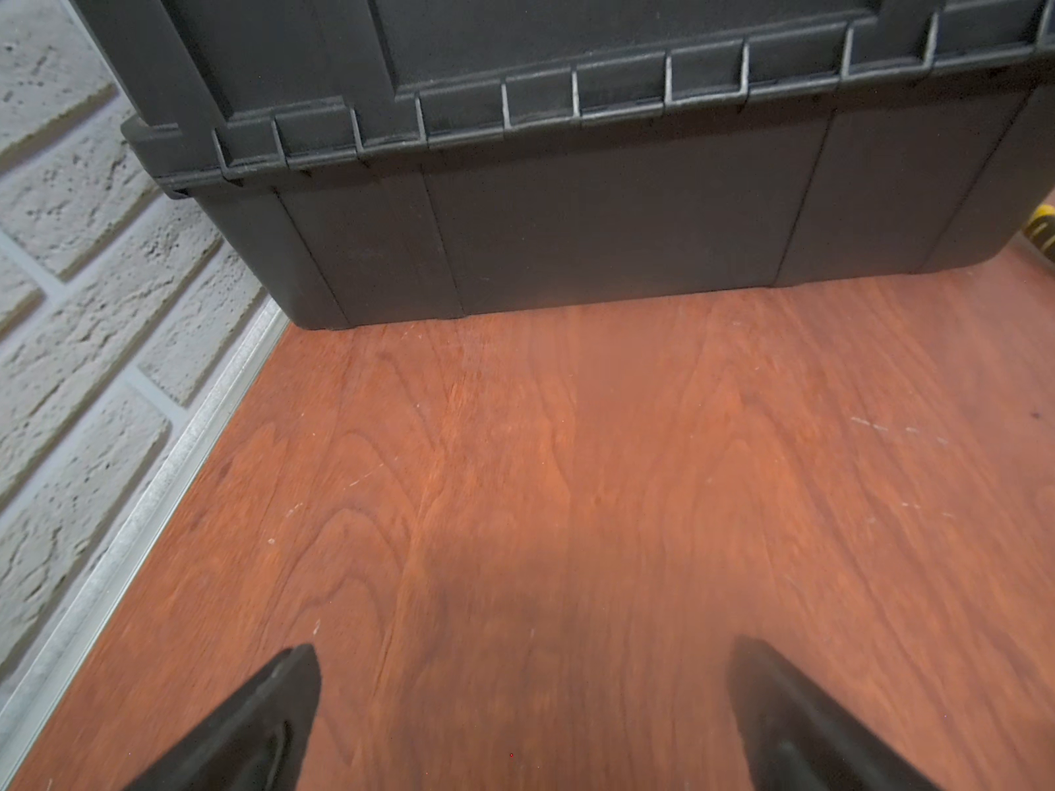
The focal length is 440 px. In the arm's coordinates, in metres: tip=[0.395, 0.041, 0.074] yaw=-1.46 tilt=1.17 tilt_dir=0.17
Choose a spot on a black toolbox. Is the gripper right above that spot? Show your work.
Black toolbox: at (587, 173)
Where the gripper would land: (559, 707)
Offset right in the picture ≈ 0.029 m
Offset up in the picture ≈ 0.170 m
Picture right, in the arm's axes = (cos(yaw), sin(yaw)) = (cos(-1.46), sin(-1.46)) = (0.111, -0.994)
Picture up, in the arm's axes = (-sin(yaw), cos(yaw)) = (0.994, 0.111)
Move = offset right × picture right + offset up × picture up = 0.029 × (0.111, -0.994) + 0.170 × (0.994, 0.111) = (0.172, -0.010) m
New position = tip + move = (0.395, 0.041) + (0.172, -0.010) = (0.567, 0.031) m
Distance to move = √(0.172² + (-0.010)²) = 0.172 m
Lined up (within 0.02 m)? 0.172 ≥ 0.02, so no
